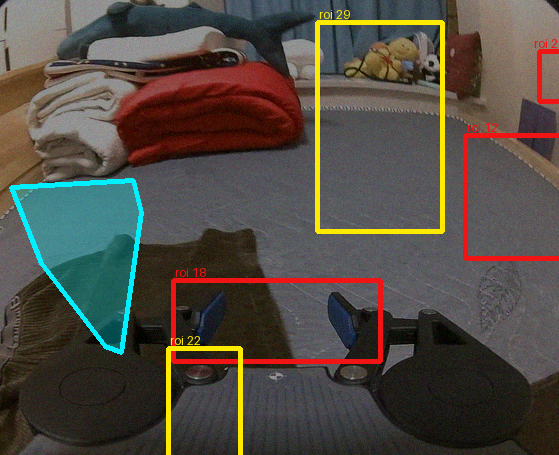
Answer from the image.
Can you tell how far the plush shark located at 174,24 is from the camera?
63.3 centimeters
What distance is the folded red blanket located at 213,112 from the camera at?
62.0 centimeters
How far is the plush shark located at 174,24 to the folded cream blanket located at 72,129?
49.7 centimeters
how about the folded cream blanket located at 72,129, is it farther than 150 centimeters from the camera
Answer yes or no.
No
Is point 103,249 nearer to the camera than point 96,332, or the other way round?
Point 96,332
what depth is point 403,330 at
8.1 centimeters
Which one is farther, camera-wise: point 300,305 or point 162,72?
Point 162,72
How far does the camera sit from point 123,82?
64.2 centimeters
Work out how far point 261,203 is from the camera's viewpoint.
46.3 centimeters
